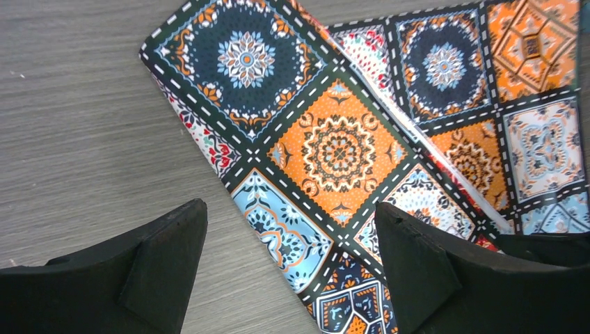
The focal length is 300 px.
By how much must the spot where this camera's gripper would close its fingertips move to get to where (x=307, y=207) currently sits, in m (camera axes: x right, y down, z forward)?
(0.014, 0.017, 0.123)

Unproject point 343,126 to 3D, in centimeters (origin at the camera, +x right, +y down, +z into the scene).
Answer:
(4.6, -4.0, 28.4)

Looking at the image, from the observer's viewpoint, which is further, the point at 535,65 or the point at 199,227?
the point at 535,65

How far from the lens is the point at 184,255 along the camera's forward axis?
0.118 metres

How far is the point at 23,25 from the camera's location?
22.3 centimetres

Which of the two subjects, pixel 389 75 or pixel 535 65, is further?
pixel 535 65

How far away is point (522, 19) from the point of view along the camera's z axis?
1.071 feet

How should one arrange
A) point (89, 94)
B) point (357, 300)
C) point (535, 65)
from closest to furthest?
point (89, 94) < point (357, 300) < point (535, 65)

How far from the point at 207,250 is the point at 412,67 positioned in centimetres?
26.5

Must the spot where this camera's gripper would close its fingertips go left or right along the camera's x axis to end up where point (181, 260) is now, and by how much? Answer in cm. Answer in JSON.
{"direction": "left", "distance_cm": 4.1}

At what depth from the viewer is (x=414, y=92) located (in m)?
0.305

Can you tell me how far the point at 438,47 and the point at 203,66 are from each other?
237mm

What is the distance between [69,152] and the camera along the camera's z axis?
0.234 metres

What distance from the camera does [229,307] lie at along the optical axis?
0.271 metres

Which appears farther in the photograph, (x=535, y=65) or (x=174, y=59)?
(x=535, y=65)

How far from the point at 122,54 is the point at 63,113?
0.065 metres

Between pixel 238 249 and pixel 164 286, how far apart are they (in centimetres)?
17.2

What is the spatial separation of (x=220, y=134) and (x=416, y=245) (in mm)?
189

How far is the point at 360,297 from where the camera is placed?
0.287m

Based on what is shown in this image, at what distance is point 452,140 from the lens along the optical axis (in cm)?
31.8

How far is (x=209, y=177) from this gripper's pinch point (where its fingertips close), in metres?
0.134

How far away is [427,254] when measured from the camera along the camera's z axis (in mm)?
88

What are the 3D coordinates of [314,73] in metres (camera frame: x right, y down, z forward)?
(0.019, -0.087, 0.274)

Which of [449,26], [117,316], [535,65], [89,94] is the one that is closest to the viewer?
[117,316]

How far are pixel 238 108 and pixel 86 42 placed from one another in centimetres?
12.7

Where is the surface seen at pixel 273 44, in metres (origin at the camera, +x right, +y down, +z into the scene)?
(-0.018, -0.110, 0.265)

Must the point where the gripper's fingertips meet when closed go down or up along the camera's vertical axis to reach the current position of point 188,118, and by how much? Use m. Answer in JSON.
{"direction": "up", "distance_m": 0.058}
